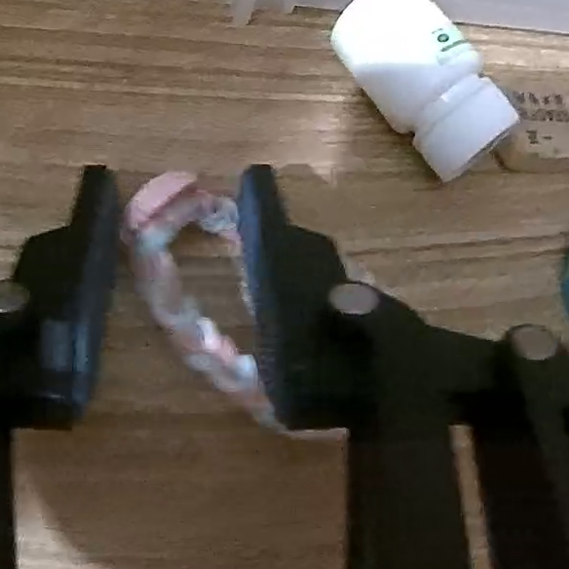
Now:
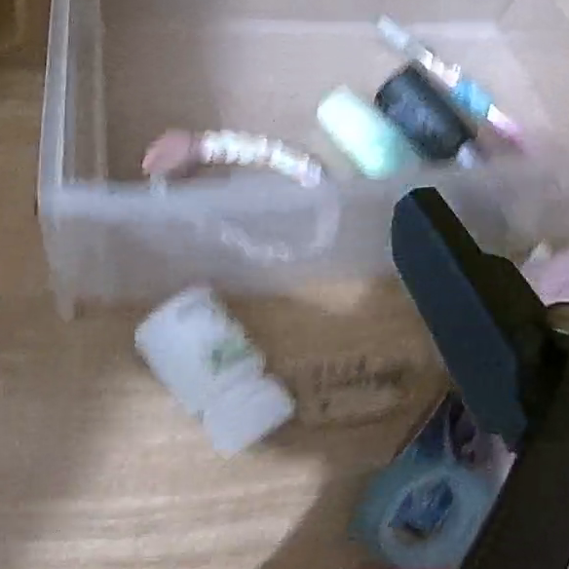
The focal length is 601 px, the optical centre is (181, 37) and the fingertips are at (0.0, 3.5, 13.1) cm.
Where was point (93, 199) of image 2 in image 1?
out of view
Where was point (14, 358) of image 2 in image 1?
[175, 60]
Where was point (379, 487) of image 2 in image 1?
out of view
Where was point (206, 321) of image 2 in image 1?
[425, 4]
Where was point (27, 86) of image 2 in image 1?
out of view
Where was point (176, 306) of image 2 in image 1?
out of view
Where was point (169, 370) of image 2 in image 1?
[377, 64]
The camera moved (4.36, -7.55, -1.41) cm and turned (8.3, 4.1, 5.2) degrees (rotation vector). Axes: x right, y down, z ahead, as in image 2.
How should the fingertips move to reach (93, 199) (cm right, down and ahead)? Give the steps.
Same point in image 1: out of view, so can't triangulate
Estimated depth ≈ 13.6 cm
Right of the camera ≈ -2.1 cm
Down from the camera ≈ 3.8 cm
From the fingertips = (right, down, depth) - fingertips = (-2.1, 3.8, 13.6) - (0.0, 3.5, 13.1) = (-2.1, 0.3, 0.5) cm
Between the fingers? maybe
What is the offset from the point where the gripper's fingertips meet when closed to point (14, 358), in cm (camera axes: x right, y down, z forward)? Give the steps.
Same point in image 1: (175, 60)
Lens distortion: too large to triangulate
Estimated depth ≈ 17.2 cm
Right of the camera ≈ -5.5 cm
Down from the camera ≈ 10.6 cm
From the fingertips = (right, down, depth) - fingertips = (-5.5, 10.6, 17.2) - (0.0, 3.5, 13.1) = (-5.5, 7.1, 4.1) cm
Between the fingers? no
